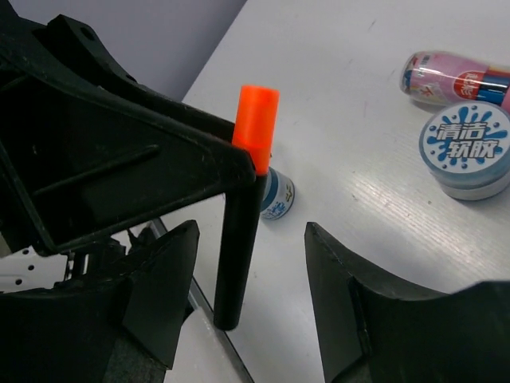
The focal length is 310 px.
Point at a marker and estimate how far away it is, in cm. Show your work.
Pixel: (243, 239)
Edge pixels: (225, 330), (260, 87)
Apparent size = √((260 − 225)² + (330 − 87)²) = 246 px
Actual size ≈ 10.1 cm
Depth = focal length × actual size / apparent size = 310 × 10.1 / 246 = 12.7 cm
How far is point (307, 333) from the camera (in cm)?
34.0
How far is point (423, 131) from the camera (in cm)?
25.7
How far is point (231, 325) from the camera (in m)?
0.13
